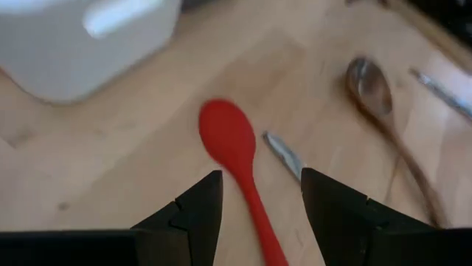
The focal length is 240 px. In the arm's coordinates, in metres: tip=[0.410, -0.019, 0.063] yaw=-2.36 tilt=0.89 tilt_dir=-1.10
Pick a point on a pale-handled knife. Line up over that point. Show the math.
Pale-handled knife: at (287, 156)
Spot straight below the gripper: (218, 205)
Offset right in the image ≈ 0.059 m
Offset up in the image ≈ 0.045 m
Image right, in the arm's axes = (cos(yaw), sin(yaw)) = (cos(-2.36), sin(-2.36)) = (-0.710, -0.704)
Image up, in the arm's axes = (-sin(yaw), cos(yaw)) = (0.704, -0.710)
Move = offset right · image right + offset up · image up = 0.059 · (-0.710, -0.704) + 0.045 · (0.704, -0.710) = (-0.010, -0.073) m
Target = tip + move = (0.410, -0.019) + (-0.010, -0.073) = (0.400, -0.092) m
Distance to move = √((-0.010)² + (-0.073)²) = 0.074 m
Already lined up (within 0.02 m)? 0.074 ≥ 0.02, so no
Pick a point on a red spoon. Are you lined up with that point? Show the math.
Red spoon: at (226, 133)
Spot straight below the gripper: (218, 205)
Offset right in the image ≈ 0.003 m
Offset up in the image ≈ 0.056 m
Image right, in the arm's axes = (cos(yaw), sin(yaw)) = (cos(-2.36), sin(-2.36)) = (-0.710, -0.704)
Image up, in the arm's axes = (-sin(yaw), cos(yaw)) = (0.704, -0.710)
Move = offset right · image right + offset up · image up = 0.003 · (-0.710, -0.704) + 0.056 · (0.704, -0.710) = (0.037, -0.042) m
Target = tip + move = (0.410, -0.019) + (0.037, -0.042) = (0.447, -0.061) m
Distance to move = √(0.037² + (-0.042)²) = 0.056 m
Lined up (within 0.02 m)? 0.056 ≥ 0.02, so no
